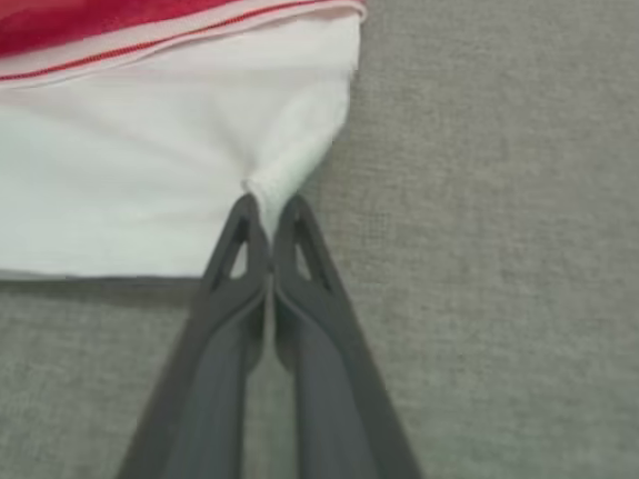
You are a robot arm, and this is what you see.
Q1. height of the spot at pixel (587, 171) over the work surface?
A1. Its height is 0 mm.

